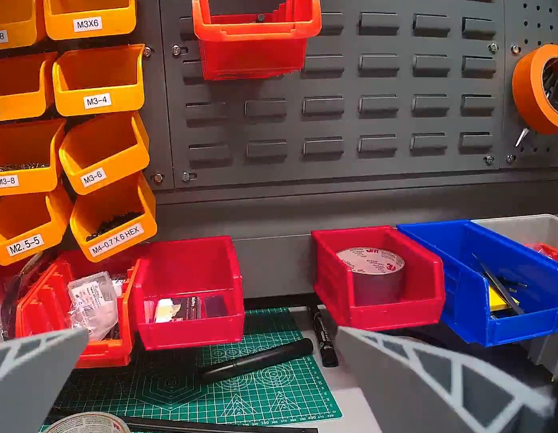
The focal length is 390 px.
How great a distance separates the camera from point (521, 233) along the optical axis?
55.8 cm

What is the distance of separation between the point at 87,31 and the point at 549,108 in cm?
55.7

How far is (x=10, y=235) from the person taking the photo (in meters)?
0.411

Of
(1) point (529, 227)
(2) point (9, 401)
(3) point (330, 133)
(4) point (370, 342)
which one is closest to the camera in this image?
(2) point (9, 401)

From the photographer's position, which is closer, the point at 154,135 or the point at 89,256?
the point at 89,256

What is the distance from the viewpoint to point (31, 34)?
1.109 ft

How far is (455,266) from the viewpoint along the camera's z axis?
1.357 ft

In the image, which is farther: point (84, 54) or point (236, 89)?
point (236, 89)

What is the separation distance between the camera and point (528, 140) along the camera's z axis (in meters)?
0.573

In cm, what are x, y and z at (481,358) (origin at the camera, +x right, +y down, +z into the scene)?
(26.4, 17.9, 50.0)

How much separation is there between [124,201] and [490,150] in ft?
1.646

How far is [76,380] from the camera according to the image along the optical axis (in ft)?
1.420

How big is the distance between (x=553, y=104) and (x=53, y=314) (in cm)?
67.9

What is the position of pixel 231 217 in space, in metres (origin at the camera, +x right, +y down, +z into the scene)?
(-0.059, 0.001, 0.510)

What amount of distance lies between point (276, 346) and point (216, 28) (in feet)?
1.250

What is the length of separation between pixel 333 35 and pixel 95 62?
0.285 m

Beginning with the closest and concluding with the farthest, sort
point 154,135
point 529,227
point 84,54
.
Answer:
point 84,54
point 154,135
point 529,227

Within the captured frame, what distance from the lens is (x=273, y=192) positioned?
51.5 centimetres

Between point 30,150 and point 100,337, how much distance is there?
237 mm

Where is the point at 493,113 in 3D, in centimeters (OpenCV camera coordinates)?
(30.0, -14.2, 55.1)

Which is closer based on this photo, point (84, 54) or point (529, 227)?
point (84, 54)

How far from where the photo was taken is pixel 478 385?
2.94 inches

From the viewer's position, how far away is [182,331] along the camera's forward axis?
0.356 metres
